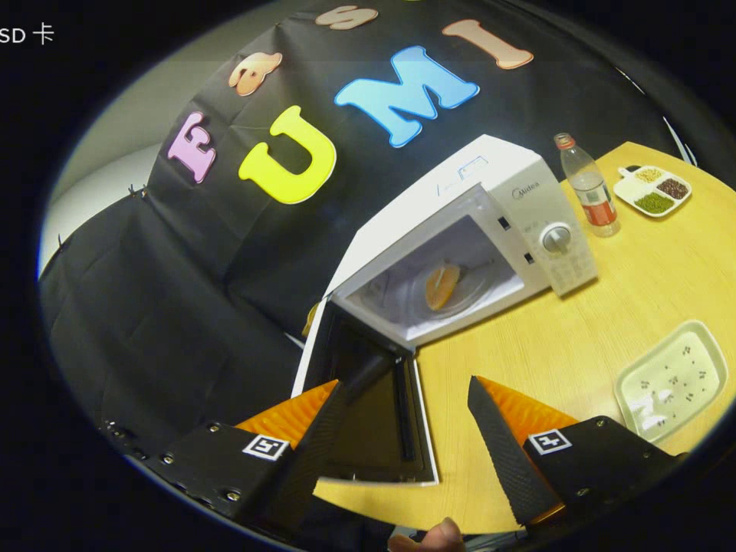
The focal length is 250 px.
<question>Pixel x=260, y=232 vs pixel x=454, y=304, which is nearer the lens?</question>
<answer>pixel x=454, y=304</answer>
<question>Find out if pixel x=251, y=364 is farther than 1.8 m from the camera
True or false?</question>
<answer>false</answer>
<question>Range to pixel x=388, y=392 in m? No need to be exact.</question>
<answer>0.36 m</answer>
